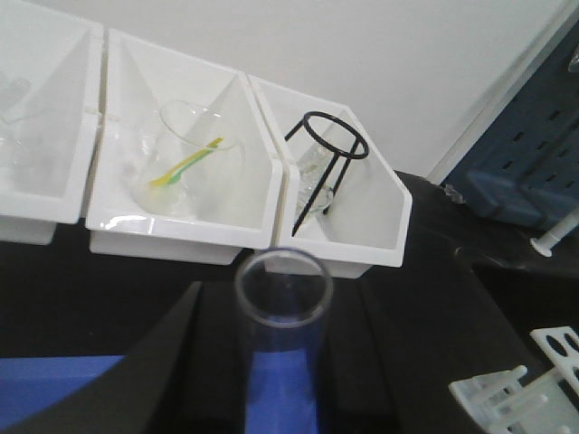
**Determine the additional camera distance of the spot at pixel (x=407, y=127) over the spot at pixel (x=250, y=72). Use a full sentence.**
From the camera, the spot at pixel (x=407, y=127) is more distant than the spot at pixel (x=250, y=72) by 142 mm.

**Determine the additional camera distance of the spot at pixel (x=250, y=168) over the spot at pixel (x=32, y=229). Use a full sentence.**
From the camera, the spot at pixel (x=250, y=168) is more distant than the spot at pixel (x=32, y=229) by 76 mm.

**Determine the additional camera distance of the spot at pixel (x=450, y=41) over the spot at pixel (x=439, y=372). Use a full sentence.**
From the camera, the spot at pixel (x=450, y=41) is more distant than the spot at pixel (x=439, y=372) by 187 mm.

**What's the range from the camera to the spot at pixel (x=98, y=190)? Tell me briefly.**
The spot at pixel (x=98, y=190) sits 329 mm from the camera.

